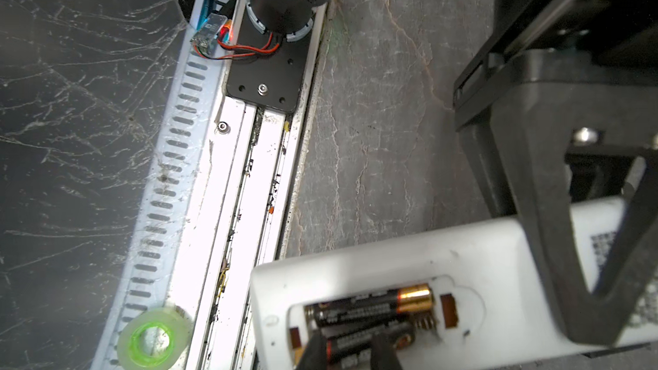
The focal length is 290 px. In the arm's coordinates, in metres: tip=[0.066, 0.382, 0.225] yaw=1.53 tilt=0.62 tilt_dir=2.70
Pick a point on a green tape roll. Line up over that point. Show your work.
Green tape roll: pixel (142, 363)
Going straight down, the gripper lands at: (346, 347)
Offset right in the image ≈ -0.122 m
Offset up in the image ≈ -0.079 m
Image right, in the arm's axes = (cos(yaw), sin(yaw)) = (cos(1.53), sin(1.53)) = (0.041, 0.999)
Image up, in the arm's axes = (-sin(yaw), cos(yaw)) = (-0.999, 0.041)
Move = offset right × image right + offset up × image up = -0.122 × (0.041, 0.999) + (-0.079) × (-0.999, 0.041) = (0.074, -0.125) m
Goal = tip + move = (0.066, 0.382) + (0.074, -0.125) = (0.140, 0.257) m
Length of the move = √(0.074² + (-0.125)²) = 0.145 m
Already lined up (within 0.02 m)? 0.145 ≥ 0.02, so no
